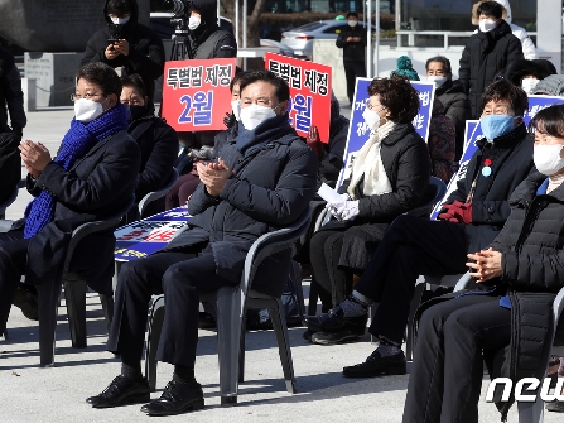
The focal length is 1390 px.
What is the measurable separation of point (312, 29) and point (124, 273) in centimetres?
3532

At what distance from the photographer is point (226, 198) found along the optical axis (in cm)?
618

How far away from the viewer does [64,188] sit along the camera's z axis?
657 centimetres

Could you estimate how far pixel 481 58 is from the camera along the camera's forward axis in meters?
11.9

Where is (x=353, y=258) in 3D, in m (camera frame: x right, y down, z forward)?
(0.36, 0.24, 7.06)

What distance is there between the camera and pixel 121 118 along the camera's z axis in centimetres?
684

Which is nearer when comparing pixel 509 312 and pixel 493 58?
pixel 509 312

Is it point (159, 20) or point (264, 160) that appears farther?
point (159, 20)

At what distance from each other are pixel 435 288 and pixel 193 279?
1.49 metres

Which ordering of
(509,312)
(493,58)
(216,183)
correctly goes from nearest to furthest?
(509,312) → (216,183) → (493,58)

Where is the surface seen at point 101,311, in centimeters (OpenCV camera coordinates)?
(-106, 59, 815)

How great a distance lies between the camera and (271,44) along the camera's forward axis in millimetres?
35511

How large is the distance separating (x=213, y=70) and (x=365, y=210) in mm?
3081

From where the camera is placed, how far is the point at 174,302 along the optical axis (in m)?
5.94

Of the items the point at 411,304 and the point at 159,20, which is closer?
the point at 411,304

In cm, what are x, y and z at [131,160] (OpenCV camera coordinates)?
(-73, -24, 673)

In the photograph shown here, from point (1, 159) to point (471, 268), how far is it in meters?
2.80

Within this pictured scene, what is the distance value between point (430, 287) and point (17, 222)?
7.30 feet

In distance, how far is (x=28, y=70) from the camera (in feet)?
75.9

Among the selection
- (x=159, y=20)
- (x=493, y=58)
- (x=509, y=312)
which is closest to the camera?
(x=509, y=312)

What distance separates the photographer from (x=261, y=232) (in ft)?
20.6

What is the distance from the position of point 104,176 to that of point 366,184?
4.76 ft

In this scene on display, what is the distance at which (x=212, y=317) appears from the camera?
305 inches
